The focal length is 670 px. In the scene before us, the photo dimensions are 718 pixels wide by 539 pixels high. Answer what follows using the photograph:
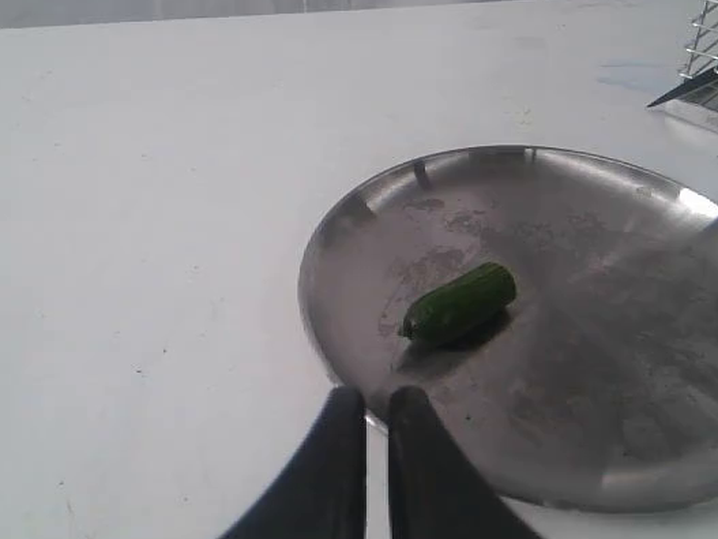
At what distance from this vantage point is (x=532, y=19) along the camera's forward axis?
2.144 ft

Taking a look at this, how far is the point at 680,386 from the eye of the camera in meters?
0.303

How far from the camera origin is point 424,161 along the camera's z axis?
419 millimetres

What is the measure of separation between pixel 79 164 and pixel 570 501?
0.363 m

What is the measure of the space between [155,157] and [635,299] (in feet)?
1.035

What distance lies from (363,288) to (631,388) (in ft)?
0.444

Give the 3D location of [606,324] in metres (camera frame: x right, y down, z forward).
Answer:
(0.123, 0.027, 0.333)

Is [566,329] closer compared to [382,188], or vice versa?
[566,329]

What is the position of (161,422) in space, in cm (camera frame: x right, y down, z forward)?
(-8.4, 6.5, 28.9)

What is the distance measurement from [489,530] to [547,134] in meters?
0.443

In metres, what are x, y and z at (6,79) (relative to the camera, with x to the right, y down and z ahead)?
(-0.288, -0.155, 0.554)

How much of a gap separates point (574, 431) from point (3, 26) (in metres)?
0.670

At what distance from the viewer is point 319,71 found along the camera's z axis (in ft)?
1.864

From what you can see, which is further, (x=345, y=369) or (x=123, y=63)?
(x=123, y=63)

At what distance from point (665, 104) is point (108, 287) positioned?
0.417m

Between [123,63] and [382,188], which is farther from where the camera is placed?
[123,63]

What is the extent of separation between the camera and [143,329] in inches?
13.01

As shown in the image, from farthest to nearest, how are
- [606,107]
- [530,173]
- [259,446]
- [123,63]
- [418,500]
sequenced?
[123,63], [606,107], [530,173], [259,446], [418,500]

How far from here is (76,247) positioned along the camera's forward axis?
380mm

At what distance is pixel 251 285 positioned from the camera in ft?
1.163

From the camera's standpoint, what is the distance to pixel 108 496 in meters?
0.264

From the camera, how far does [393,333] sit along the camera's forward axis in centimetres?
32.4

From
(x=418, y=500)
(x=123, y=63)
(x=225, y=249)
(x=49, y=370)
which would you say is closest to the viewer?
(x=418, y=500)
